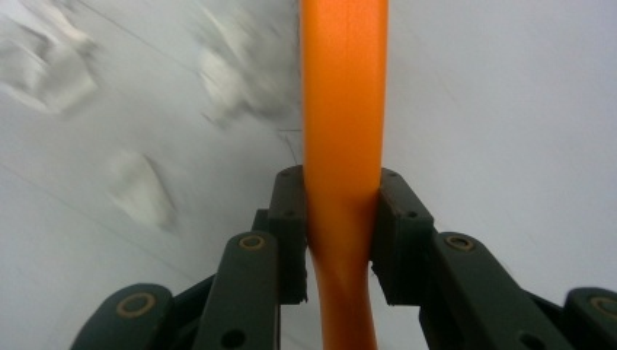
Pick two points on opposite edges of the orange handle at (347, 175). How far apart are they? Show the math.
Physical span ≈ 2.1 cm
Edge pixels: (303, 175), (380, 175)
Apparent span = 380 − 303 = 77 px
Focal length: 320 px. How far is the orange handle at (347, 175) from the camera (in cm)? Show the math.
Distance from the camera = focal length × physical span / apparent span = 320 × 2.1 / 77 = 8.7 cm
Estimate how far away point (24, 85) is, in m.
0.153
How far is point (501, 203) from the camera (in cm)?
16.0
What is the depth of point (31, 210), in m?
0.161
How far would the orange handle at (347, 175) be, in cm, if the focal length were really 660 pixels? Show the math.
Distance from the camera = focal length × physical span / apparent span = 660 × 2.1 / 77 = 18.0 cm
